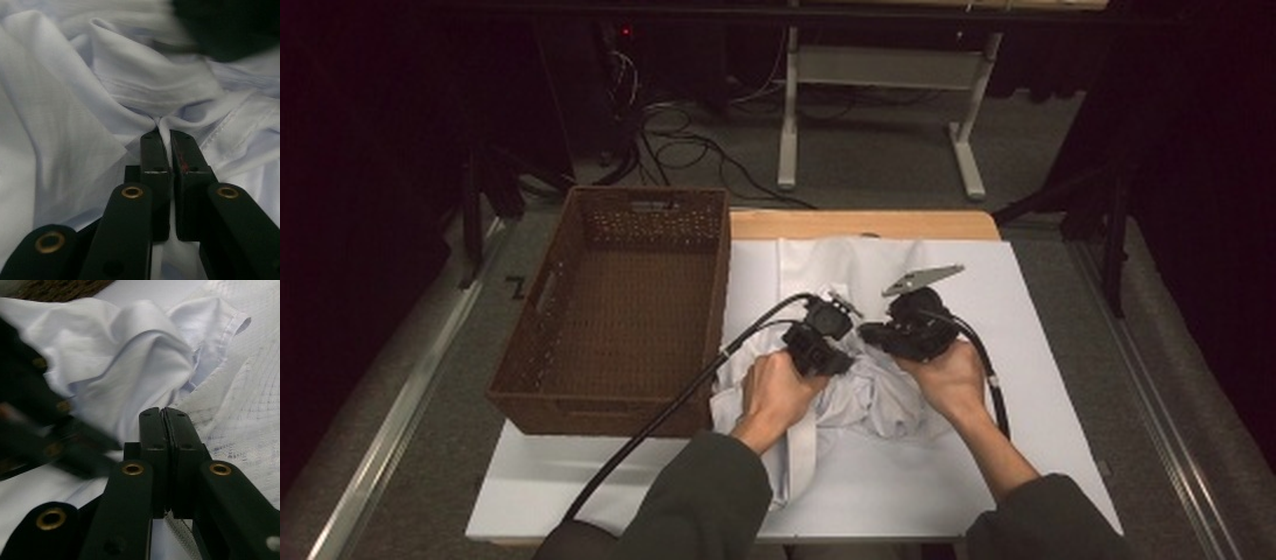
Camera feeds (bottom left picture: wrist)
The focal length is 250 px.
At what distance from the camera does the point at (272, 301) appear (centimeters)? 27.8
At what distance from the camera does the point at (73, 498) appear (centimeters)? 19.4
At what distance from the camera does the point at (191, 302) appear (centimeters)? 26.9
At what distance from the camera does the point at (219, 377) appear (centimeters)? 23.4
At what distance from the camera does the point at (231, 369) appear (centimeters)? 24.0
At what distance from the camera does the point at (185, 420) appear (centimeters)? 10.1
